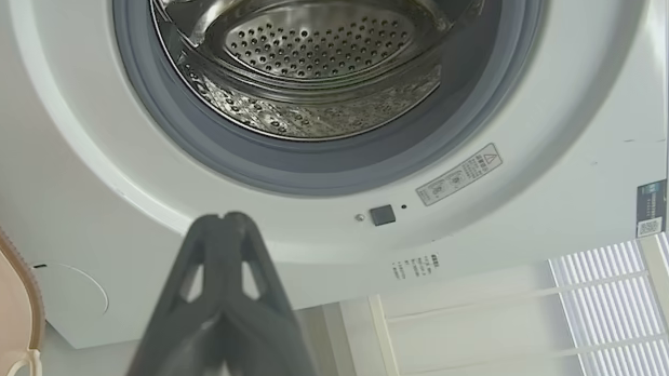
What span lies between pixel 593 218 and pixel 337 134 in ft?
0.829

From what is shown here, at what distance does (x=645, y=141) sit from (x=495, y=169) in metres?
0.120

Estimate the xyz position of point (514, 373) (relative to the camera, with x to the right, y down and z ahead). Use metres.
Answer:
(0.633, 0.665, 2.016)

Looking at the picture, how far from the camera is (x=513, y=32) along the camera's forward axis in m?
0.441

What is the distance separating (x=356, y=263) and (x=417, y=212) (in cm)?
8.4

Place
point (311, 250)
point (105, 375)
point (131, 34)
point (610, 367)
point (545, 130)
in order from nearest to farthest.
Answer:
point (131, 34) < point (545, 130) < point (311, 250) < point (105, 375) < point (610, 367)

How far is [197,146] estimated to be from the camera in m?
0.502

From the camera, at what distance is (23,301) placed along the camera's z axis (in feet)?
1.567

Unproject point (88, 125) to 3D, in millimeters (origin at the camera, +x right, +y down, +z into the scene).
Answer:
(-234, -60, 476)

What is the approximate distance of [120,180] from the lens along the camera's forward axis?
50.7 centimetres

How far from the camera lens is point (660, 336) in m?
1.950

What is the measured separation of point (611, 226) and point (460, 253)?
138 mm

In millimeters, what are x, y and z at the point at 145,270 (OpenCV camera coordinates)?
(-215, 94, 579)

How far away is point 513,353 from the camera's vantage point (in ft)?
6.662

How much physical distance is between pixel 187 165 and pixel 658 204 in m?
0.442

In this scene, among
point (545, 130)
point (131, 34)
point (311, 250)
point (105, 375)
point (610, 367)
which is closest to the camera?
point (131, 34)

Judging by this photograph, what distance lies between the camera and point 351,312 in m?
2.188

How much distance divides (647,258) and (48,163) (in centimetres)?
201.1

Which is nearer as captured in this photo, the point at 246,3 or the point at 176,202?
the point at 176,202

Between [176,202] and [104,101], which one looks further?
[176,202]

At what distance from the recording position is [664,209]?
538 millimetres

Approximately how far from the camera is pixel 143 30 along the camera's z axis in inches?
16.96

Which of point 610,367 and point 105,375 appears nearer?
point 105,375
